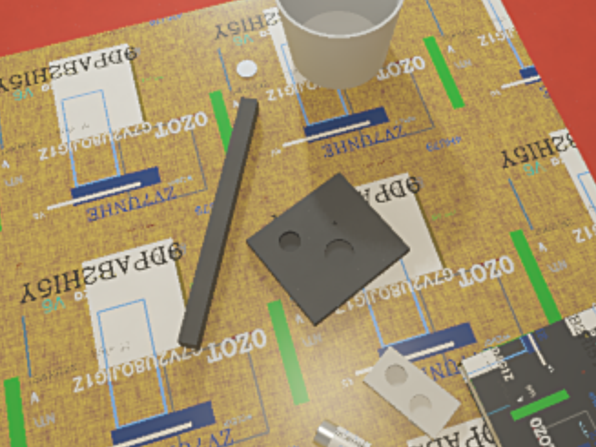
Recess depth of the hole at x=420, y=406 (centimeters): 0.5
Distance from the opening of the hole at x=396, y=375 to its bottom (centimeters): 0.8
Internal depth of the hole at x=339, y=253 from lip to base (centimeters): 0.4
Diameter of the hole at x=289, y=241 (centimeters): 2.4
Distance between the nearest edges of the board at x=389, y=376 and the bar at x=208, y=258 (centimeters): 16.8
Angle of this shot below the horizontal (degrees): 67
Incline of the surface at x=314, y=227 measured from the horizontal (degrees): 0
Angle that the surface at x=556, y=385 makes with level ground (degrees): 0
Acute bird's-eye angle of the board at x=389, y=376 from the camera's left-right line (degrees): 41
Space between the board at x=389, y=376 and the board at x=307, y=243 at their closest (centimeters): 6.5
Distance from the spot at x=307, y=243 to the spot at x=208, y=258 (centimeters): 10.5
